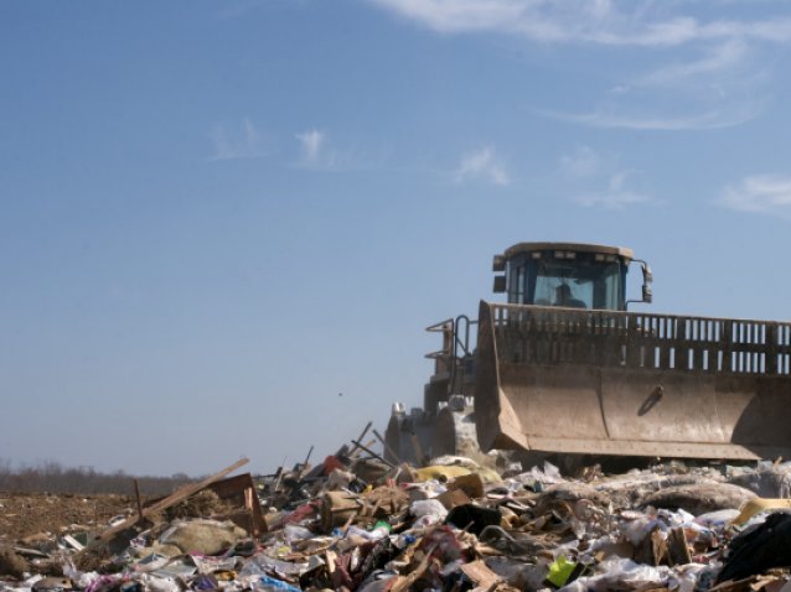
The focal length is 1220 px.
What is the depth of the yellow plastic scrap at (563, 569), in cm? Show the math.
Opposite edges: (569, 557), (552, 586)
Actual size ≈ 15.7 cm
Size in pixels = √((569 − 552)² + (586 − 557)²) = 34 px
Depth = focal length × actual size / size in pixels = 1220 × 15.7 / 34 = 563.4 cm
